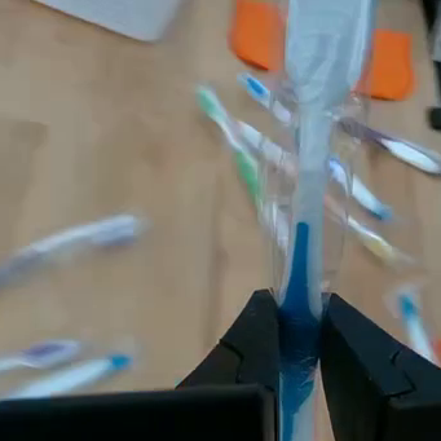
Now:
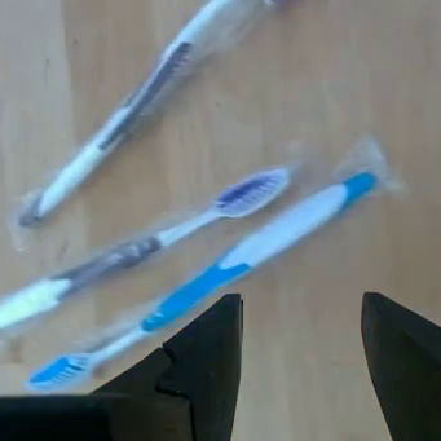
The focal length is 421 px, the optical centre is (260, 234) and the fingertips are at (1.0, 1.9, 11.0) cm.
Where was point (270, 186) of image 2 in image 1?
[64, 351]
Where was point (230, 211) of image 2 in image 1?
[31, 361]
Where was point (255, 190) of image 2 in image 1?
[53, 352]
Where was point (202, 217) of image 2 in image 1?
[8, 362]
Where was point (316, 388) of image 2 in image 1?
out of view
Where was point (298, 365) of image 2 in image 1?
out of view
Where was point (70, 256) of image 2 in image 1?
out of view
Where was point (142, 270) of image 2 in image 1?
out of view
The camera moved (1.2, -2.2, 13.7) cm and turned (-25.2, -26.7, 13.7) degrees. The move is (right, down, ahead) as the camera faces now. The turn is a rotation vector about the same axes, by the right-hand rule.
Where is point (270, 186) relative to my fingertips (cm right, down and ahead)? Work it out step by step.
Match in image 1: (64, 351)
Lens distortion: small, but the parallax is too slight for a reliable depth
Estimated depth ≈ 16.7 cm
Right of the camera = (x - centre x) * depth / focal length = (270 - 260) * 16.7 / 421 = 0.4 cm
Down from the camera = (y - centre y) * depth / focal length = (186 - 234) * 16.7 / 421 = -1.9 cm
Offset = (right, down, depth) - fingertips = (0.4, -1.9, 16.7) - (1.0, 1.9, 11.0) = (-0.6, -3.8, 5.7) cm
Would closing now pinch that exact spot? no
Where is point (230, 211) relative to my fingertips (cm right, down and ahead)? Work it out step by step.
Match in image 1: (31, 361)
Lens distortion: small, but the parallax is too slight for a reliable depth
Estimated depth ≈ 17.5 cm
Right of the camera = (x - centre x) * depth / focal length = (230 - 260) * 17.5 / 421 = -1.2 cm
Down from the camera = (y - centre y) * depth / focal length = (211 - 234) * 17.5 / 421 = -1.0 cm
Offset = (right, down, depth) - fingertips = (-1.2, -1.0, 17.5) - (1.0, 1.9, 11.0) = (-2.2, -2.9, 6.5) cm
Would closing now pinch that exact spot? no
